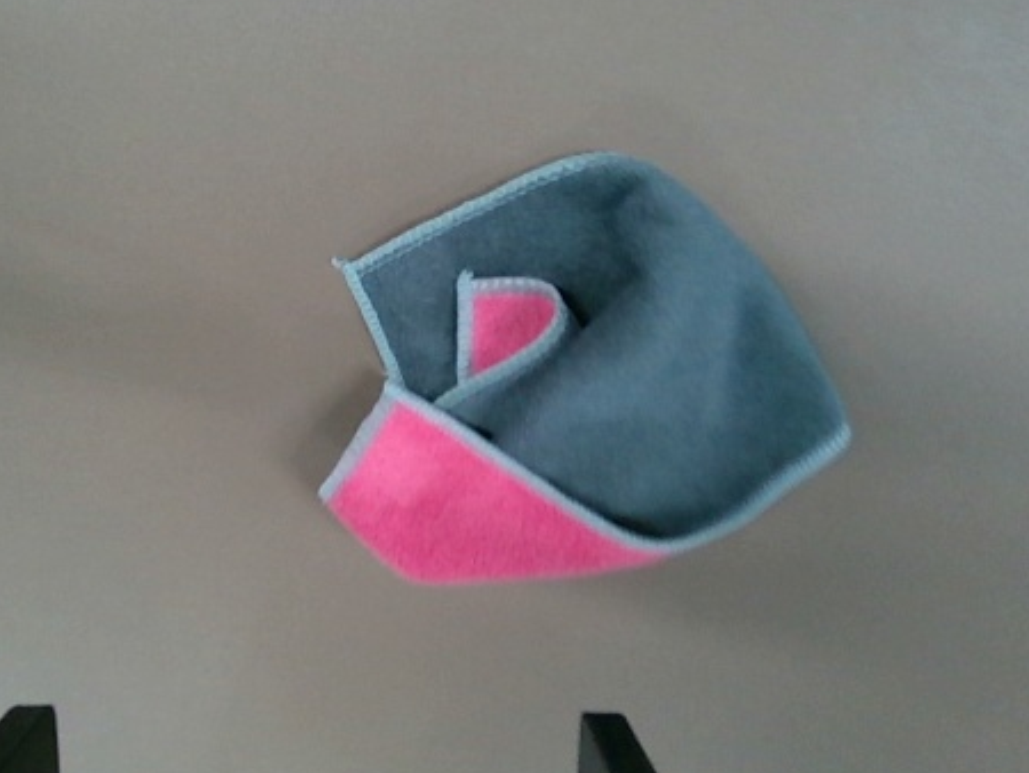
I'm about to grab the towel located at <604, 392>. How wide is it, in inches? Round it. Number only.
Answer:
7
Need depth of the towel located at <604, 392> from the camera. In inches, please. Round it. Number only.
Answer:
13
